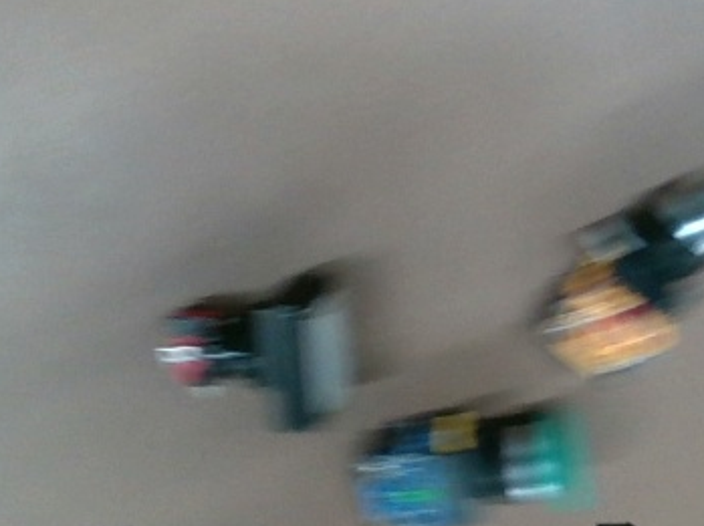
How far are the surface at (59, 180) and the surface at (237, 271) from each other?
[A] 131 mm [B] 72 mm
[B]
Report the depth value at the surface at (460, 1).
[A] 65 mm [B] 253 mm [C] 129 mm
[B]
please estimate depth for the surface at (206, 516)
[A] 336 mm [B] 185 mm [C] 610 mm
[A]
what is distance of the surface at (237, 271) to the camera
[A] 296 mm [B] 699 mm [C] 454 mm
[A]
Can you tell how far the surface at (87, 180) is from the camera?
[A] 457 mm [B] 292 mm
[B]
